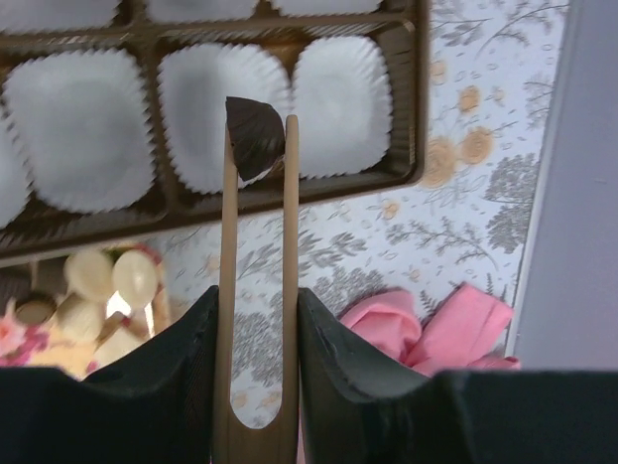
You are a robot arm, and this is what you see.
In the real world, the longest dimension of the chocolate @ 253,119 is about 28mm.
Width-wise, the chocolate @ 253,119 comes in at 19mm.
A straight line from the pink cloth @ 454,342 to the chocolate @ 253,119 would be 321mm long.
